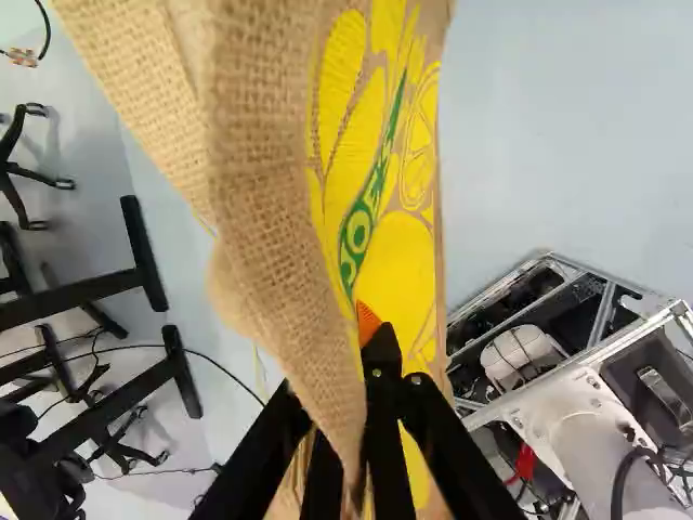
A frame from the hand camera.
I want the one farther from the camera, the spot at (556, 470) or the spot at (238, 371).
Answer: the spot at (238, 371)
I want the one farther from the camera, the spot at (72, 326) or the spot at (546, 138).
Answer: the spot at (72, 326)
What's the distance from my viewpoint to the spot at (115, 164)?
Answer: 1.21 m
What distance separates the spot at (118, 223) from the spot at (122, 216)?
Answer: 0.06 m
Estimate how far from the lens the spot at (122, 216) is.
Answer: 1.28 m
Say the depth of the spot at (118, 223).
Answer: 1.30 m
